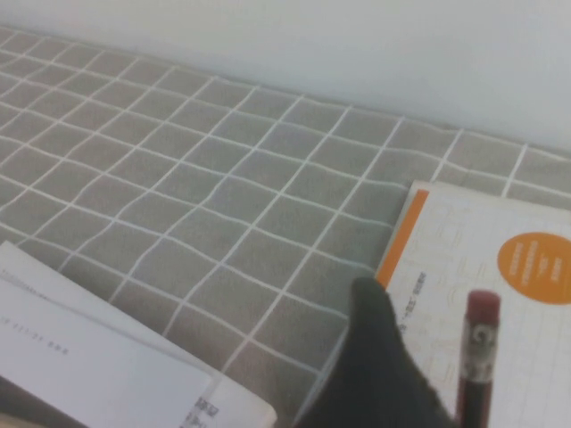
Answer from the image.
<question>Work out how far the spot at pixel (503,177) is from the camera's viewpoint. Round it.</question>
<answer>That's 15in.</answer>
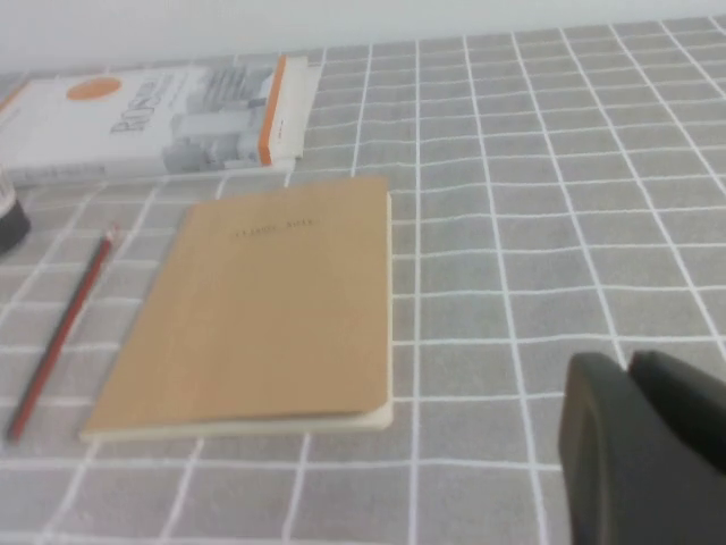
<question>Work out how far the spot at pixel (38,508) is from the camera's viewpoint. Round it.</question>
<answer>That's 11in.</answer>
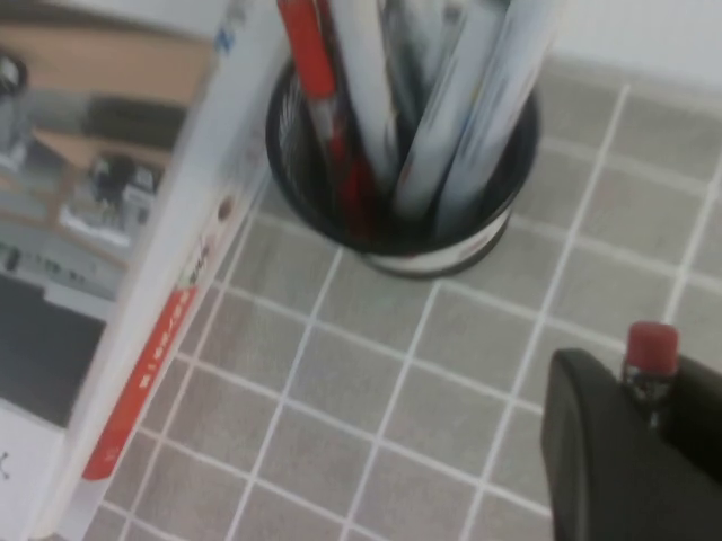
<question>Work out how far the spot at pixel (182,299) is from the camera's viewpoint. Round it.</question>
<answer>That's 13in.</answer>
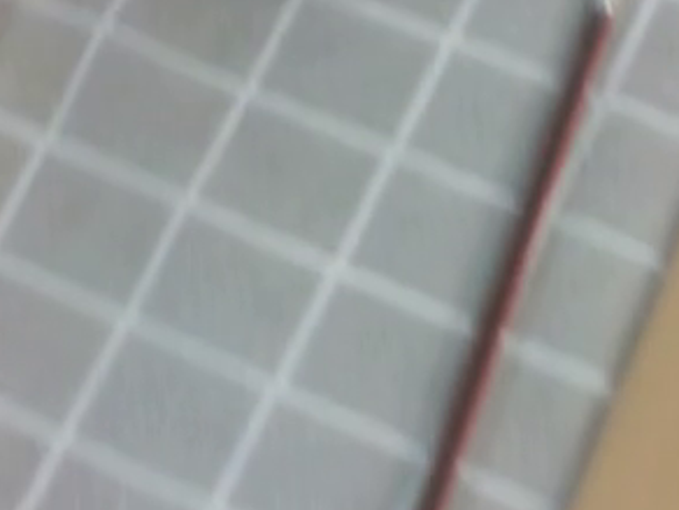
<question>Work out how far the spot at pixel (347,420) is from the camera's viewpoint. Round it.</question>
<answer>That's 15in.</answer>
